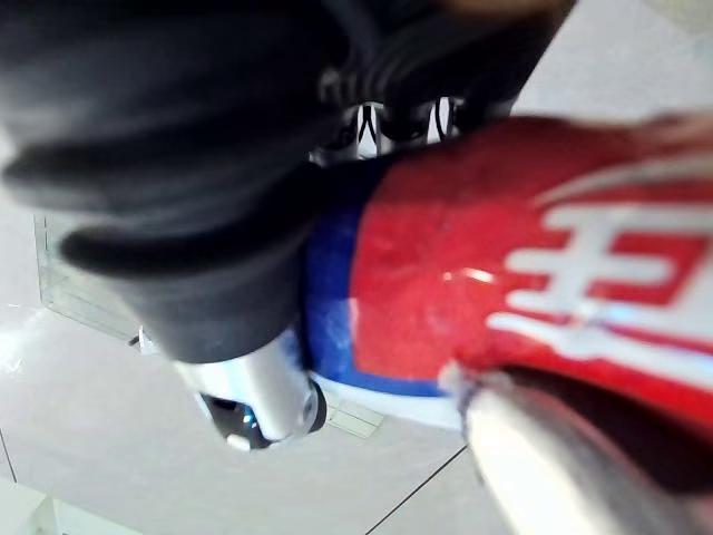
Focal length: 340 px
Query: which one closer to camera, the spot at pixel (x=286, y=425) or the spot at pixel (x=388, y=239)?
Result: the spot at pixel (x=388, y=239)
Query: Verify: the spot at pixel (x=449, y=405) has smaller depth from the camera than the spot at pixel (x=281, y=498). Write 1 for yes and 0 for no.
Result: 1
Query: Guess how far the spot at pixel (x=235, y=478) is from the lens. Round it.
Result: approximately 76cm
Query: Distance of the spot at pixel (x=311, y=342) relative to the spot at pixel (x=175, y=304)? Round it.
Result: approximately 4cm
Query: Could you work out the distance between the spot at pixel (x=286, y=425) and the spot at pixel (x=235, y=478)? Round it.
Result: approximately 81cm
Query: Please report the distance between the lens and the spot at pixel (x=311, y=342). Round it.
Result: approximately 9cm
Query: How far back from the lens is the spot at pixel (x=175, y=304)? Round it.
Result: approximately 6cm
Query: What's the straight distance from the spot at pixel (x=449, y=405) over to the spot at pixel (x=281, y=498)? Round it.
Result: approximately 87cm
